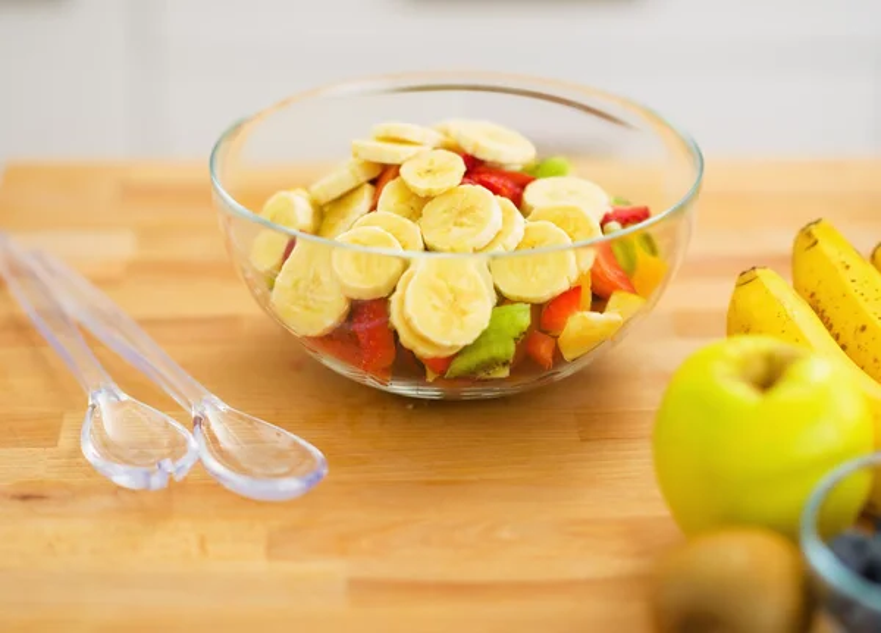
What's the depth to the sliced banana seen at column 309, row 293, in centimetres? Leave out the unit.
75.8
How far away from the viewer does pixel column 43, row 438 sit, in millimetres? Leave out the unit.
771
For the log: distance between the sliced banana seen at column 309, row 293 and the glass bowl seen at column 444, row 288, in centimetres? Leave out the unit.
6.5
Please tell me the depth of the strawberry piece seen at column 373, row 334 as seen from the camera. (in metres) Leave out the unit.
0.751
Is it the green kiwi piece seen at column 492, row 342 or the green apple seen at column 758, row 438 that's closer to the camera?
green apple
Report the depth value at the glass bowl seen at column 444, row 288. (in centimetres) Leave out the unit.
73.1
